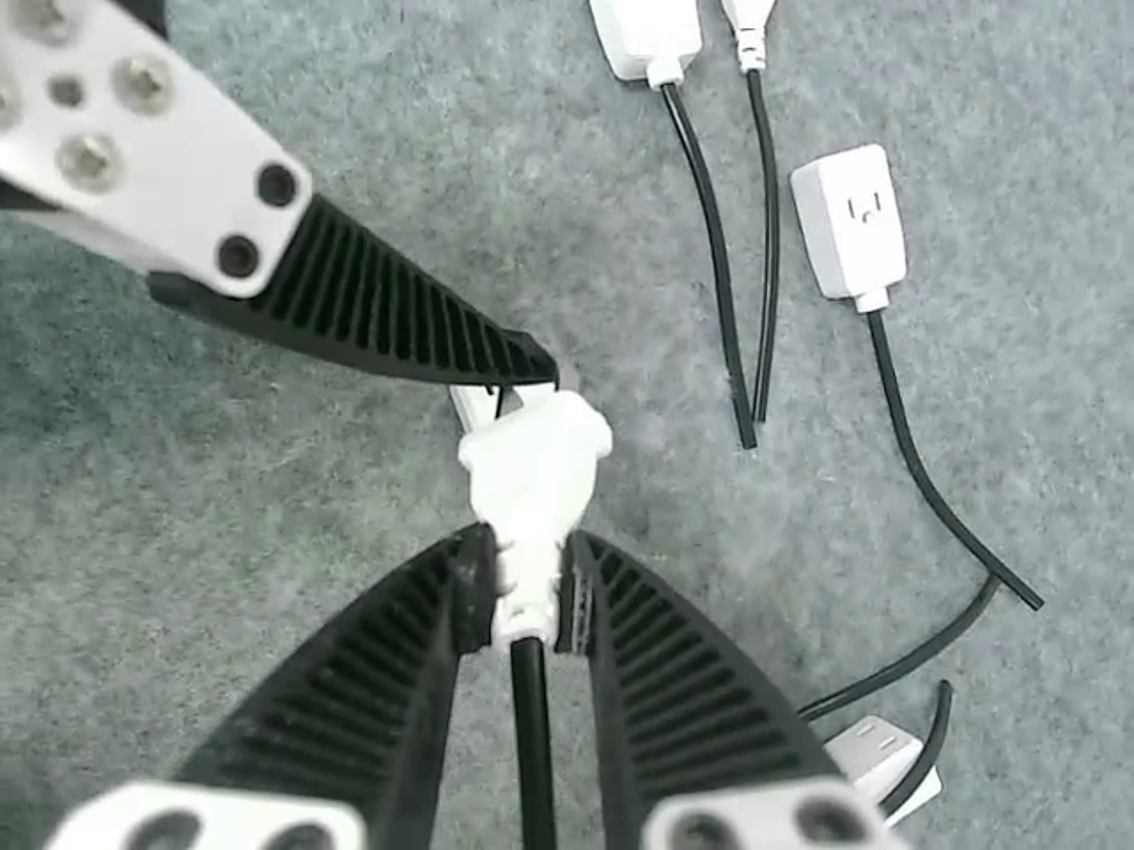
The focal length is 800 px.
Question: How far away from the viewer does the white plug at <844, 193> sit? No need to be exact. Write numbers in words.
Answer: twenty-eight centimetres

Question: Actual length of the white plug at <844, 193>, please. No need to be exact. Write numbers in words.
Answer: six centimetres

